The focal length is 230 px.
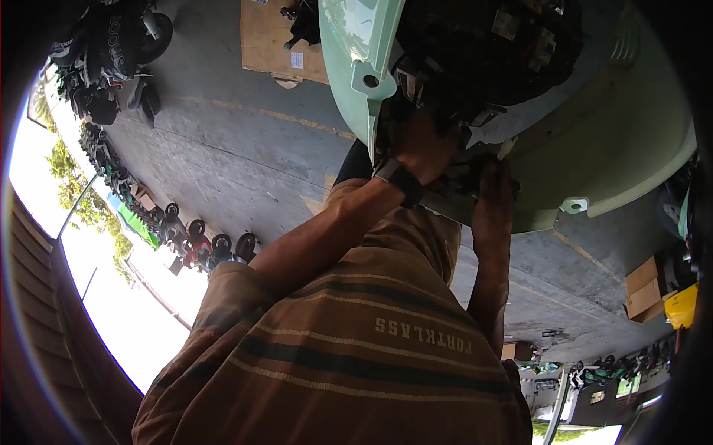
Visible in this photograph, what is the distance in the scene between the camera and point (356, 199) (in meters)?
0.237

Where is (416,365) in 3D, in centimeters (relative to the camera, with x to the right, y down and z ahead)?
(5.0, 12.3, 16.2)

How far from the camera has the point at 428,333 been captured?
0.194m

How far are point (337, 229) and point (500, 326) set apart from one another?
289mm

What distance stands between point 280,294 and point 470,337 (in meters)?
0.215

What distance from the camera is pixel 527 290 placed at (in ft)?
5.926

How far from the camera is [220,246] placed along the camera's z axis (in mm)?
4491

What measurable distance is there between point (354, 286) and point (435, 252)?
263 mm

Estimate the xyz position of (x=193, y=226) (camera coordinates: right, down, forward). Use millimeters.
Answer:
(-4010, 133, 4556)

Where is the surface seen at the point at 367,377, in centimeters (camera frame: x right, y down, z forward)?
(0.7, 11.8, 14.3)

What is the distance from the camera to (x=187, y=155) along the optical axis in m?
2.438

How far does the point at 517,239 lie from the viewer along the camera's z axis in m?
1.423

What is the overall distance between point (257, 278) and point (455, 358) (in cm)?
22.5

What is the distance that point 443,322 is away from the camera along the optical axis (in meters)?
0.212

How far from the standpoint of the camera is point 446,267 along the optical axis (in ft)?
1.426

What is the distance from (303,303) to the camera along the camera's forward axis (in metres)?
0.192

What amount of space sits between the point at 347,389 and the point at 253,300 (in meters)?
0.129
